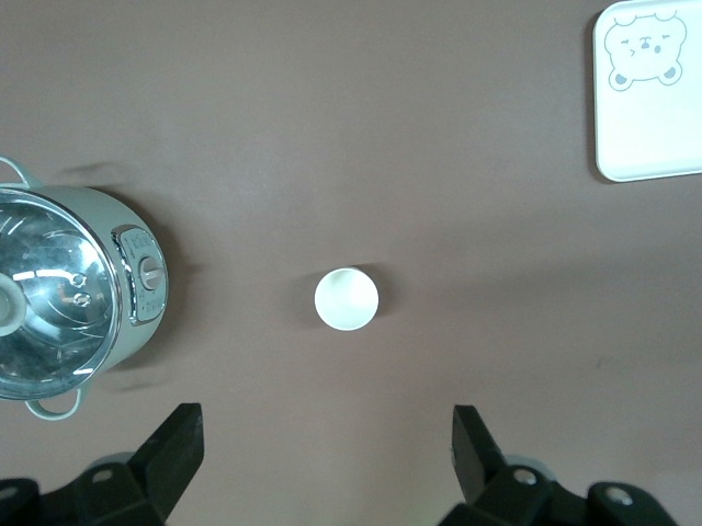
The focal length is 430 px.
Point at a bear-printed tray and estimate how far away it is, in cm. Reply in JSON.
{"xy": [647, 41], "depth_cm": 54.0}
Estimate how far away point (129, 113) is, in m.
0.565
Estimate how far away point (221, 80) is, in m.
0.557
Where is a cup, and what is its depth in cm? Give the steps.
Location: (344, 295)
Edges: (346, 267), (346, 330)
Size in pixels = 330 − 267 = 63 px
Real size ≈ 7.6 cm
Distance = focal length × real size ÷ size in pixels = 430 × 7.6 ÷ 63 = 51.9 cm
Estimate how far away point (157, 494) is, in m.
0.119
